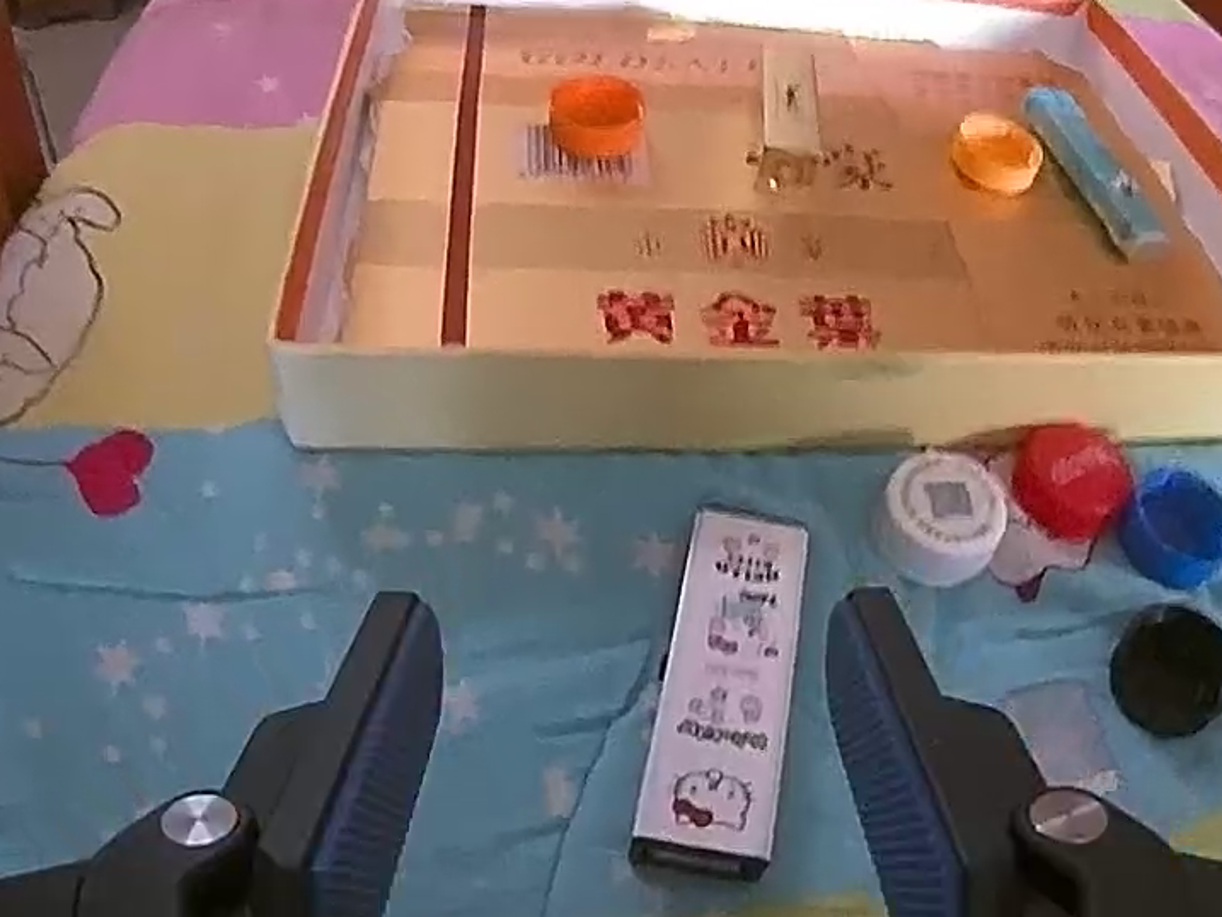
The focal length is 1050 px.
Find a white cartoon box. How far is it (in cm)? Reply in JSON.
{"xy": [723, 687], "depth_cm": 19.1}
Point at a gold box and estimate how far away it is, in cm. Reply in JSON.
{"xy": [788, 101], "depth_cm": 31.9}
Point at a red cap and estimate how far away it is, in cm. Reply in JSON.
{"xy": [1069, 476], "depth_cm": 23.6}
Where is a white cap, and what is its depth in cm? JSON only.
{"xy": [939, 513], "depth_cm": 22.4}
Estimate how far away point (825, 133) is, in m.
0.341
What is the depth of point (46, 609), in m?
0.190
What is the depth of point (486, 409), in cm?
22.8
